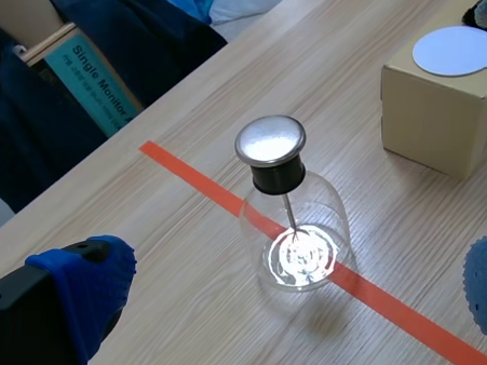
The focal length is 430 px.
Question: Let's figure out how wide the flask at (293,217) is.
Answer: 82 mm.

